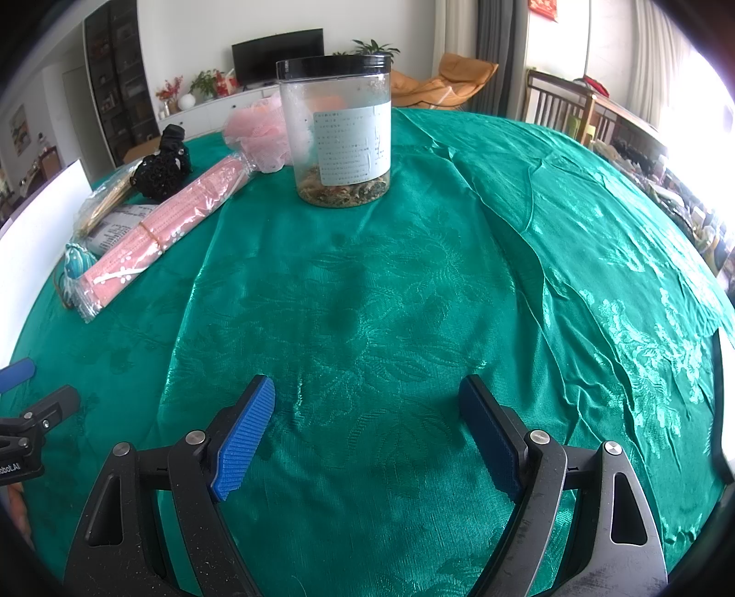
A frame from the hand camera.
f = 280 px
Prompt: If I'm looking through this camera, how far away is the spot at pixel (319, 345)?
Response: Approximately 136 millimeters.

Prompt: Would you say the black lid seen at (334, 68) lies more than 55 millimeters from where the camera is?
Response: Yes.

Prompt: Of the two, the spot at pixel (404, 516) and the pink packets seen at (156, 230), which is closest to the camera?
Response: The spot at pixel (404, 516).

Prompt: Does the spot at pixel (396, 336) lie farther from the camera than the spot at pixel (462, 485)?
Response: Yes.

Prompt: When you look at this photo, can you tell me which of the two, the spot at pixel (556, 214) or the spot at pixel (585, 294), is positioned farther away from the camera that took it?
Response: The spot at pixel (556, 214).

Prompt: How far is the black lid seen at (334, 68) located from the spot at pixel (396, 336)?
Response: Approximately 167 millimeters.

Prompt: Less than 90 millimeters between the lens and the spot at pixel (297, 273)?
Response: No.

